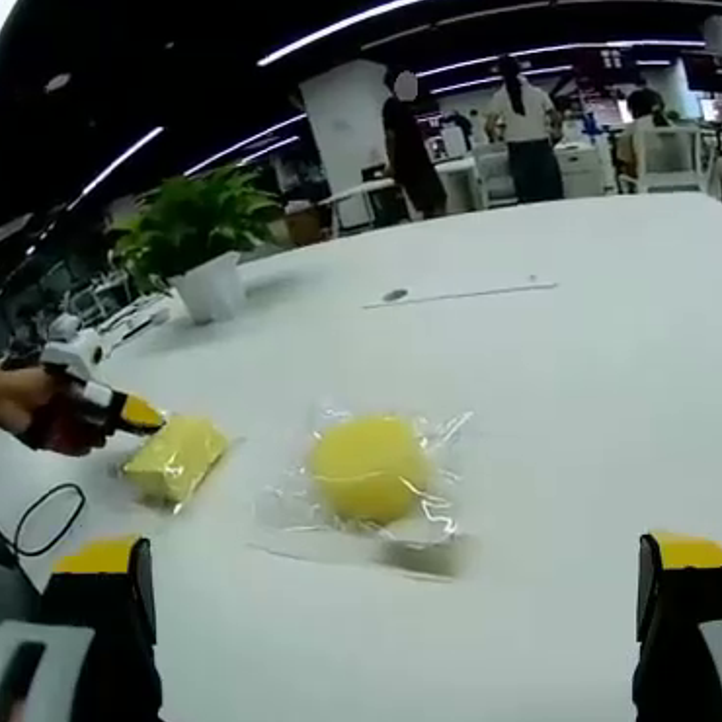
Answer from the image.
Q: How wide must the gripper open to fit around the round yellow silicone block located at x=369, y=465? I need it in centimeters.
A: 7.9 cm.
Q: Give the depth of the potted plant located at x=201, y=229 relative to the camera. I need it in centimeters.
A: 73.5 cm.
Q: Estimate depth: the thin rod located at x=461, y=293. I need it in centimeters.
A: 56.8 cm.
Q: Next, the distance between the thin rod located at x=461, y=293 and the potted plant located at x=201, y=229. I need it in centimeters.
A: 54.0 cm.
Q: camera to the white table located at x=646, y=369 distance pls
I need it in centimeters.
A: 30.9 cm.
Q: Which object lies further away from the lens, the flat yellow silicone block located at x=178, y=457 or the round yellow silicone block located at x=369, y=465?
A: The flat yellow silicone block.
